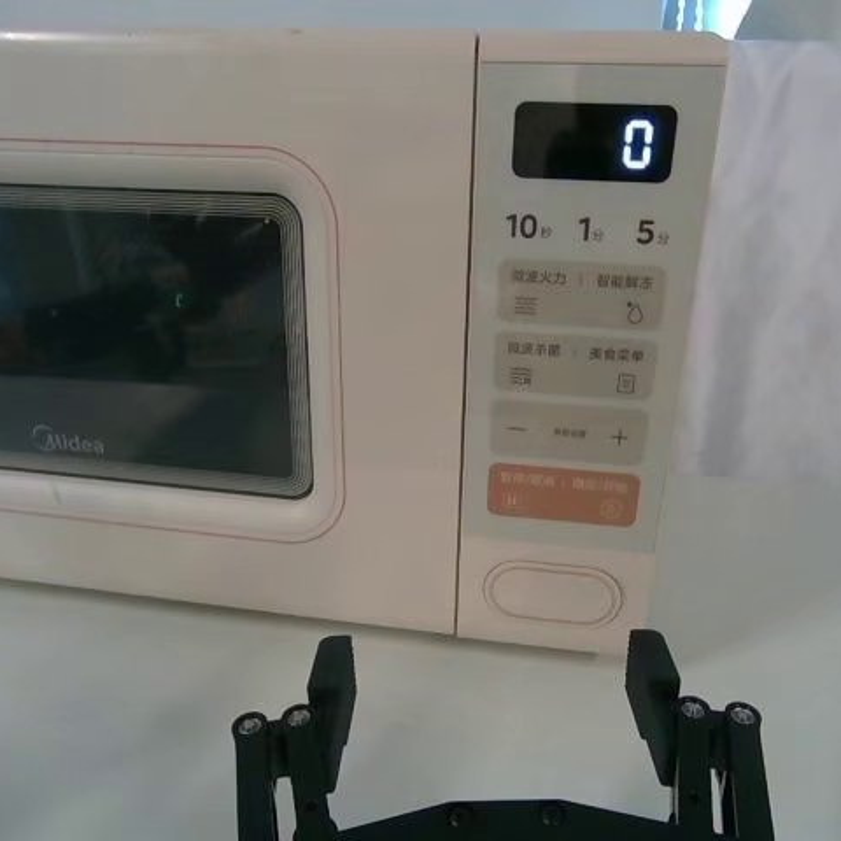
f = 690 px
[request] Looking at this picture, how long is the plain pill-shaped button?
[reply] I'd put the plain pill-shaped button at 58 mm.
